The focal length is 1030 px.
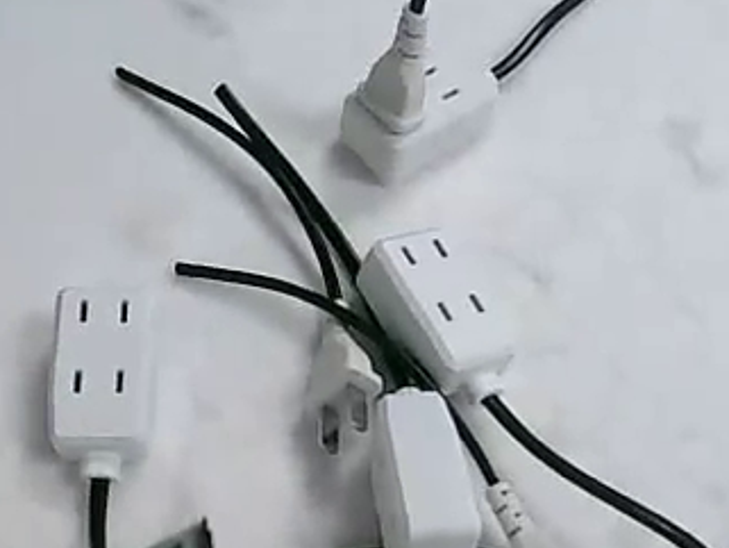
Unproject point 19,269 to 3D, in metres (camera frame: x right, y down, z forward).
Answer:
(-0.099, -0.002, 0.290)

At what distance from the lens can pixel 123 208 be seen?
11.95 inches

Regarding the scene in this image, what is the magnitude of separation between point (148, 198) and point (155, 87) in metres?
0.037

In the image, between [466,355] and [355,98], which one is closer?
[466,355]

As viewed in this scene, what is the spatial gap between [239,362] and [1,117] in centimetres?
10.9

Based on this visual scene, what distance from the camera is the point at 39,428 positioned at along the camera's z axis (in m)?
0.271

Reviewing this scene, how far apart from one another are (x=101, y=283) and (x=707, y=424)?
174 millimetres

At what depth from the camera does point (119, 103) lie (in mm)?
321

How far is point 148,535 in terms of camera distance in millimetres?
260

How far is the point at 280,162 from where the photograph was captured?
312 millimetres

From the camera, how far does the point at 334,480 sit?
0.903 feet

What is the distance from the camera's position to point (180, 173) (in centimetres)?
31.2

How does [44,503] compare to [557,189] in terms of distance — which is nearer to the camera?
[44,503]

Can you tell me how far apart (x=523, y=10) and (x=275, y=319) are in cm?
14.0

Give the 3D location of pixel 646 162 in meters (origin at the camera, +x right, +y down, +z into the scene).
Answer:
(0.086, -0.034, 0.334)

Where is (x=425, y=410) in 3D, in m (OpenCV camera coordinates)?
(0.016, 0.035, 0.269)

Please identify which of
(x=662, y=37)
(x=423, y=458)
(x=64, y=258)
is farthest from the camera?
(x=662, y=37)

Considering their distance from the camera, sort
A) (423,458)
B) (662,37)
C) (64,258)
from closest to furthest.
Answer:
1. (423,458)
2. (64,258)
3. (662,37)

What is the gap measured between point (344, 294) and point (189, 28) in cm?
10.6

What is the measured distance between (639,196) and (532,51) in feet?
0.202

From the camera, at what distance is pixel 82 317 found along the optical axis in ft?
0.925

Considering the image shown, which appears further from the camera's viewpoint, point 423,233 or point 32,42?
point 32,42

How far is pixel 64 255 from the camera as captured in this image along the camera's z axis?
29.4 cm
